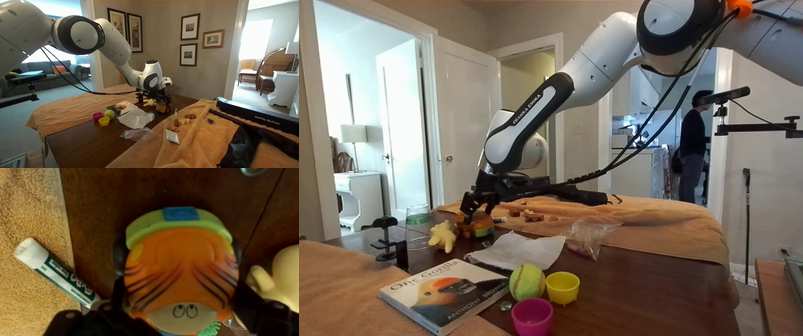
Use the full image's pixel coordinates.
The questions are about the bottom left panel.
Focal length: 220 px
the spot at x=98, y=276 or the spot at x=186, y=212 farther away: The spot at x=98, y=276.
estimated depth of the marker at x=65, y=275: 18.2 cm.
the spot at x=6, y=333 camera distance: 25.6 cm.
more remote of the spot at x=152, y=290 and the spot at x=236, y=231: The spot at x=236, y=231.
estimated depth of the spot at x=60, y=264: 18.1 cm.
distance between the spot at x=152, y=290 and the marker at x=65, y=275: 9.1 cm.
the spot at x=40, y=226 ↔ the spot at x=6, y=333 distance: 17.8 cm.
the spot at x=40, y=226 distance from viewpoint: 16.0 cm.
